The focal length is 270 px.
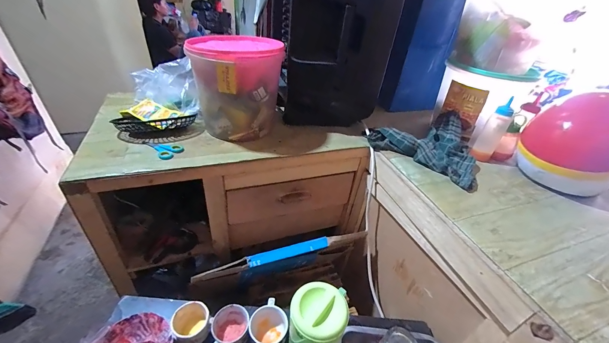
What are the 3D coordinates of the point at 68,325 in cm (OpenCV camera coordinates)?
(-123.0, 79.9, 139.1)

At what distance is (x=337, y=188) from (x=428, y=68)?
68.0 centimetres

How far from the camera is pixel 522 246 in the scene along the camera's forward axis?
1.797ft

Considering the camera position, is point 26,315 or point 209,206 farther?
point 26,315

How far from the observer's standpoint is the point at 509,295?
0.481m

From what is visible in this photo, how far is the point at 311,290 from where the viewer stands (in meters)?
0.532

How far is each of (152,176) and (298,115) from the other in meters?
0.438

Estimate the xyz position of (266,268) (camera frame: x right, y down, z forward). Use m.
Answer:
(-0.115, 0.294, 0.811)

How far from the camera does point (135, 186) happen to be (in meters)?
0.650

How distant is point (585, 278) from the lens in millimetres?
500

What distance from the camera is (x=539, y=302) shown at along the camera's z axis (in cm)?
44.7

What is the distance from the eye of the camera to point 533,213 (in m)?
0.643

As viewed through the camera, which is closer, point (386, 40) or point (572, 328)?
point (572, 328)

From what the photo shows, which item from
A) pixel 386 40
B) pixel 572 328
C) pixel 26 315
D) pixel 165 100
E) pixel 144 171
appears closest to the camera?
pixel 572 328

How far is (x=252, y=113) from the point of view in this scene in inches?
29.10

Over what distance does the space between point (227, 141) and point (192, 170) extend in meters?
0.147

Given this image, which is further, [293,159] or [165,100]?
[165,100]

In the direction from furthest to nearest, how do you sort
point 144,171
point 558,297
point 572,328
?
1. point 144,171
2. point 558,297
3. point 572,328

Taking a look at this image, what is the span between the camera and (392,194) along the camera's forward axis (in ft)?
2.505

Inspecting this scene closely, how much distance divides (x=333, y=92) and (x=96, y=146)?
67.5cm

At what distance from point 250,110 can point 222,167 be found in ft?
0.573

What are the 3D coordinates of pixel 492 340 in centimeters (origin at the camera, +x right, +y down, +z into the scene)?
(38.1, 34.3, 54.3)

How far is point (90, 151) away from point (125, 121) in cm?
11.9
